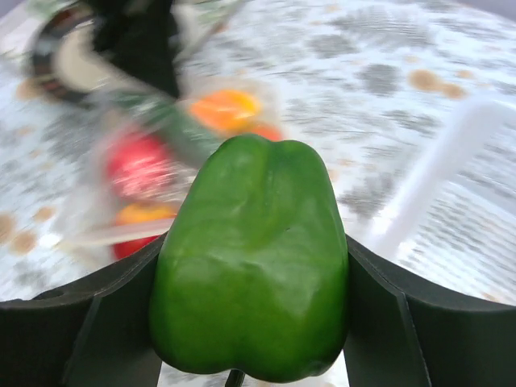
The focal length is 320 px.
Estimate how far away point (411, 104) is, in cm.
41.8
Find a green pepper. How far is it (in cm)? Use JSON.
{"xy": [250, 293], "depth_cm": 9.2}
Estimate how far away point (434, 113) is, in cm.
41.0
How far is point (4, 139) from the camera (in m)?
0.428
